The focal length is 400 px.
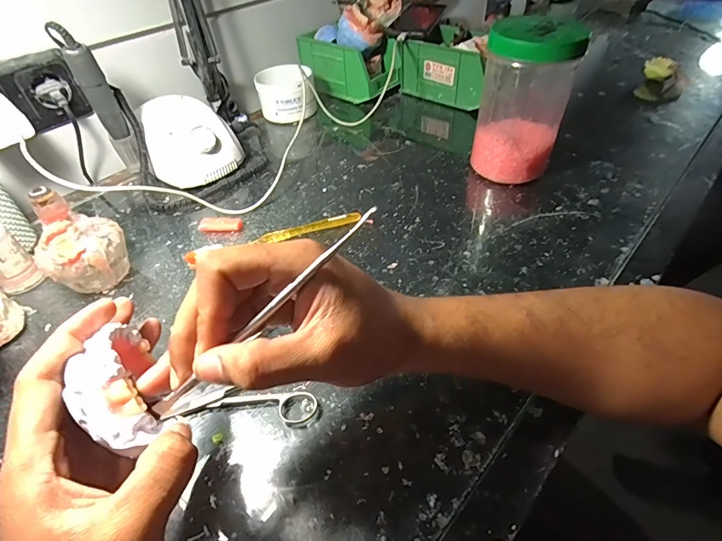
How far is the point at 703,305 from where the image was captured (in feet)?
0.848

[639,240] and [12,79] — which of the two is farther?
[12,79]

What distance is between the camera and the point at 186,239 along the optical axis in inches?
18.15

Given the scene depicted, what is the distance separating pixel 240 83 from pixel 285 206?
0.321 meters

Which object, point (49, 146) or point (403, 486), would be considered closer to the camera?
point (403, 486)

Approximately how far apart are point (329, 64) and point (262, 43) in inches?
4.53

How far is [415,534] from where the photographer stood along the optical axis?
0.800 ft

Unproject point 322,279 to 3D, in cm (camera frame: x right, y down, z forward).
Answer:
(-1.9, 0.4, 19.6)

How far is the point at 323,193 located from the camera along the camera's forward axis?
1.668 ft

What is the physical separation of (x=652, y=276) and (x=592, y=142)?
0.257 m

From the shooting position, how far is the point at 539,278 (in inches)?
15.26

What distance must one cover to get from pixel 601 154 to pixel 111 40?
2.137ft

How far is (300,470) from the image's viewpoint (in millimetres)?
274

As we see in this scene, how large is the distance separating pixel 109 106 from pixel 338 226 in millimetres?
300

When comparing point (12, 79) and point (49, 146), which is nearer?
point (12, 79)

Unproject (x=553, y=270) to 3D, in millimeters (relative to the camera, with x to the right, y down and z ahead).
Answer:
(188, 0, 392)

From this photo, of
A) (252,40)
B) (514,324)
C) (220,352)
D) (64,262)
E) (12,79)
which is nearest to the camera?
(220,352)

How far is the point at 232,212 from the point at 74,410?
32.7 cm

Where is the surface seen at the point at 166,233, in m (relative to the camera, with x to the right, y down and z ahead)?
(-0.227, -0.043, 0.470)

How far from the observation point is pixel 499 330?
0.236 metres

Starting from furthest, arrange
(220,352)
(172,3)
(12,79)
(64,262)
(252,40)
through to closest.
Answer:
1. (252,40)
2. (172,3)
3. (12,79)
4. (64,262)
5. (220,352)

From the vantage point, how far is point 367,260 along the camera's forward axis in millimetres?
416

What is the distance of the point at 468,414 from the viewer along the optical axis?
0.293 metres
